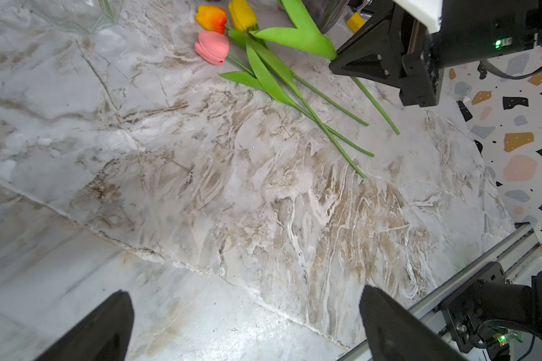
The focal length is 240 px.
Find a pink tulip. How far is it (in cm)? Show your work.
Location: (212, 46)
Edge pixels: (198, 39), (227, 54)
Apparent span = sqrt((227 - 198)^2 + (54 - 39)^2) = 33 px
Real span: about 4.0 cm
Distance = focal length * real span / apparent span = 240 * 4.0 / 33 = 29.1 cm
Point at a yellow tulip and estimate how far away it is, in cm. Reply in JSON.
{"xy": [242, 13], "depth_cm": 31.9}
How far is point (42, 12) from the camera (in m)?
0.242
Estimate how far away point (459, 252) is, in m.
0.434
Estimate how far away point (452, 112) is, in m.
0.570
